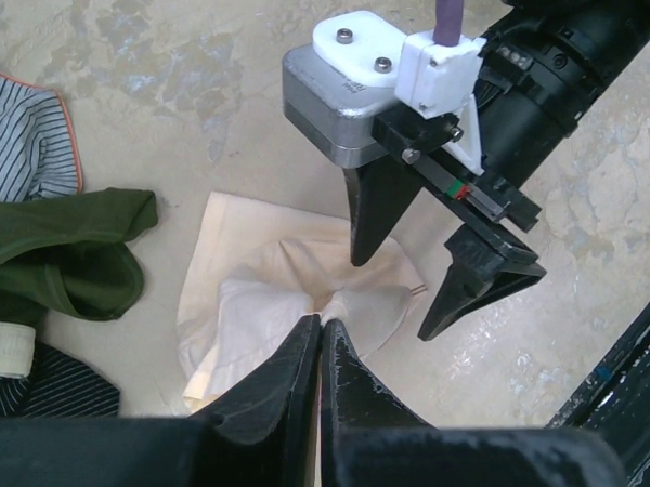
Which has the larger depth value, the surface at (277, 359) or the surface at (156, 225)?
The surface at (156, 225).
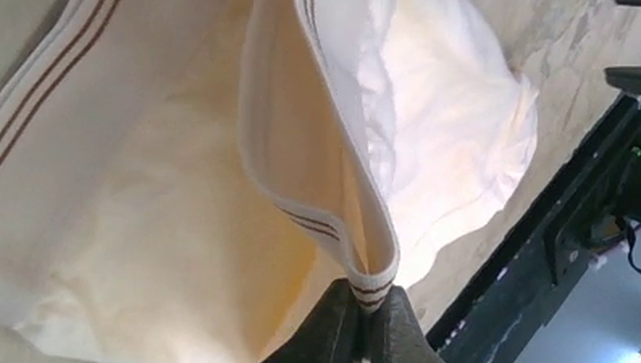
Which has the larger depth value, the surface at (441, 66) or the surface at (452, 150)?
The surface at (452, 150).
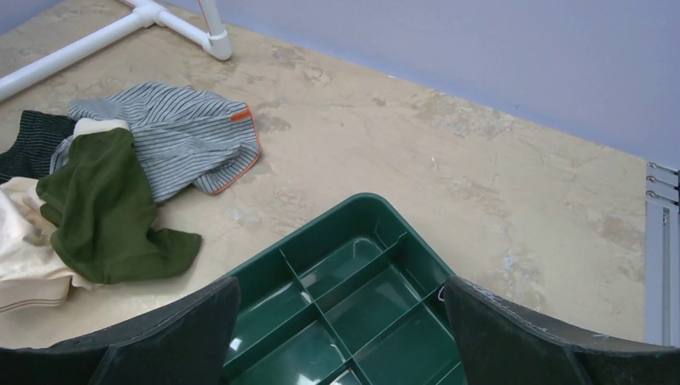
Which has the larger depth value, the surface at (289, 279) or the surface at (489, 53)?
The surface at (489, 53).
